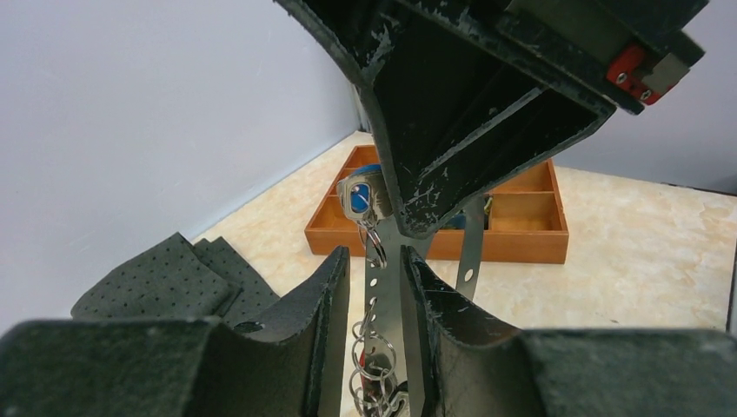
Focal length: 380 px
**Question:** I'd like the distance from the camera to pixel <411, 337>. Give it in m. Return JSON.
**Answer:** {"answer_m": 0.104}

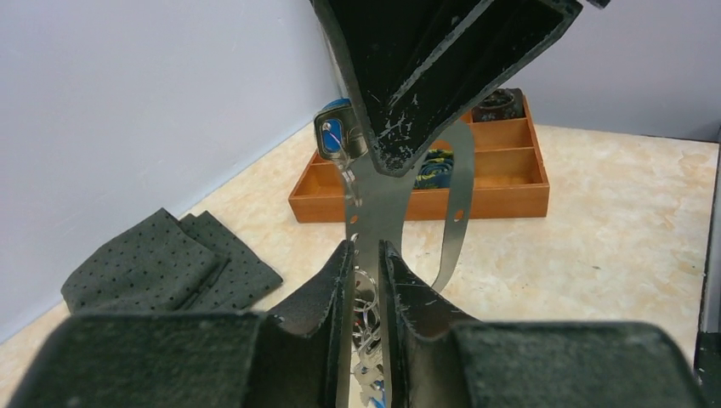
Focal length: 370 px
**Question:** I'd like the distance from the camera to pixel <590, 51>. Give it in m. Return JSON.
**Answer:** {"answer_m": 0.568}

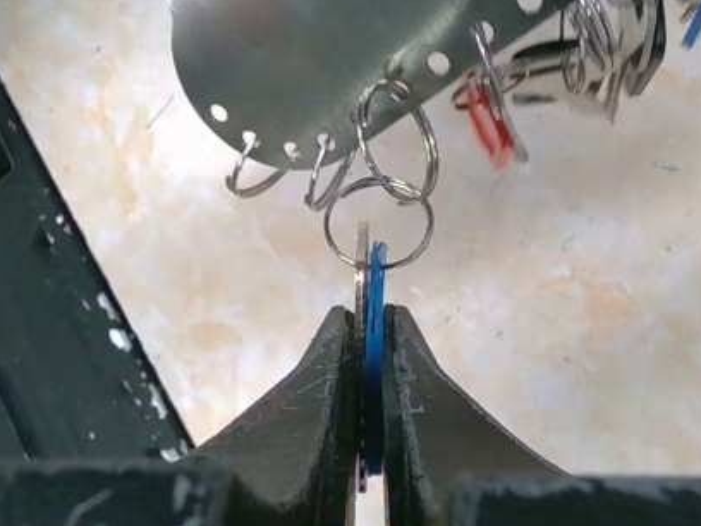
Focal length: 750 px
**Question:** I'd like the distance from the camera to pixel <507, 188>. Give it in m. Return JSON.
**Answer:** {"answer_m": 0.311}

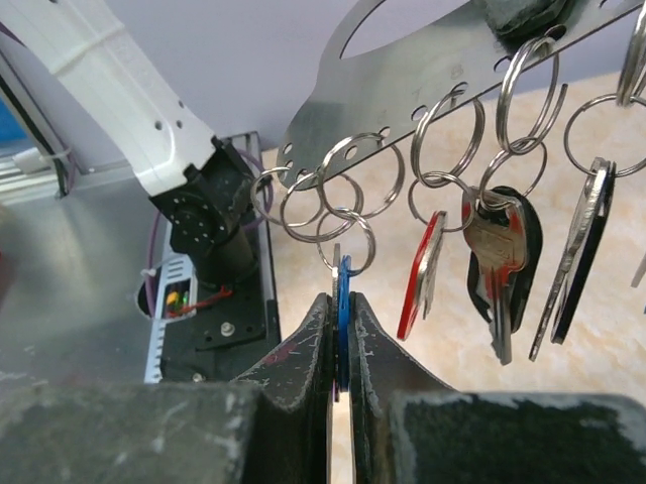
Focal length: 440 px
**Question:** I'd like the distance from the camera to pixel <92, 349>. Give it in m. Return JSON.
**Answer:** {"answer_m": 0.457}

